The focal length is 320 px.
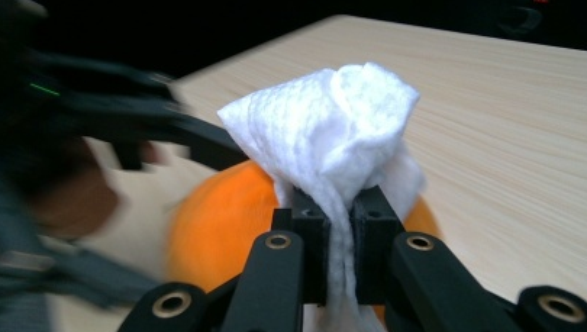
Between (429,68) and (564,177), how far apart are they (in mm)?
228

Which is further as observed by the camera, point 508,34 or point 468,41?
point 508,34

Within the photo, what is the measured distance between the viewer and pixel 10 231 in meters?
0.107

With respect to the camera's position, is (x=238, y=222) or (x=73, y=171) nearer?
(x=238, y=222)

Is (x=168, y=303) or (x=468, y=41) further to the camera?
(x=468, y=41)

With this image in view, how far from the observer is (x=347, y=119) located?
86 millimetres

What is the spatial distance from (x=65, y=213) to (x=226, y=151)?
0.088 metres

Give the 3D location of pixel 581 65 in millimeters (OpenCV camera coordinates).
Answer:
(337, -117, 361)

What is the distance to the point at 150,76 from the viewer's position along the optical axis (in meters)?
0.162

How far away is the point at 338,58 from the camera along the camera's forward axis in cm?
49.6

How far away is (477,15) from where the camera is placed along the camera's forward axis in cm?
154.7

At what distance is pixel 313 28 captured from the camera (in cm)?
64.2

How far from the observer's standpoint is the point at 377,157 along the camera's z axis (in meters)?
0.086

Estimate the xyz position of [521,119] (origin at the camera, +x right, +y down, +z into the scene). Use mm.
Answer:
(223, -45, 303)

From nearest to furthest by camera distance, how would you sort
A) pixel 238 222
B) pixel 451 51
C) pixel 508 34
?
1. pixel 238 222
2. pixel 451 51
3. pixel 508 34

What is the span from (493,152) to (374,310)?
250 mm

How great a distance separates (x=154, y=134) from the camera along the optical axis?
0.497 ft

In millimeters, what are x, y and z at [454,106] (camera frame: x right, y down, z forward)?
(175, -65, 340)

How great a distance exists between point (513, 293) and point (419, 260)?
0.168 metres

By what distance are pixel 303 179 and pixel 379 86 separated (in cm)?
3.4

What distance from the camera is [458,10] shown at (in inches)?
58.96

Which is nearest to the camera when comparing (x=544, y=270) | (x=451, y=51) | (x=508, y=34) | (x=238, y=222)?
(x=238, y=222)

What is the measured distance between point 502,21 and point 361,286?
199.5 cm
